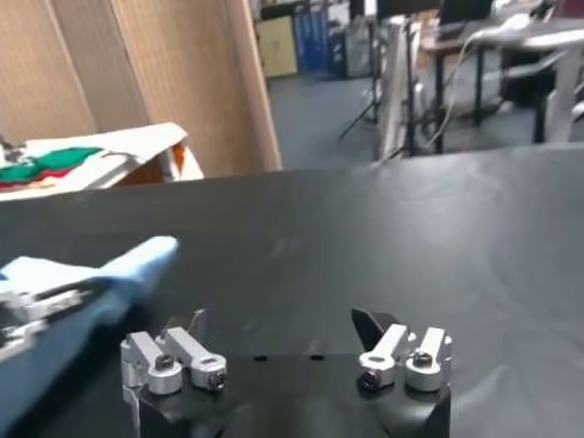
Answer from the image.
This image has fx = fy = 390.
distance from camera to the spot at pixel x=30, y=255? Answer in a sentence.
From the lens, the spot at pixel x=30, y=255 is about 0.56 m away.
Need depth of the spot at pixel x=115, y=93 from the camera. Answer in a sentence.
The camera sees the spot at pixel x=115, y=93 at a depth of 1.93 m.
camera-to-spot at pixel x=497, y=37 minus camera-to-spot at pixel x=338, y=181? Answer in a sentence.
The depth of the spot at pixel x=497, y=37 exceeds that of the spot at pixel x=338, y=181 by 0.95 m.
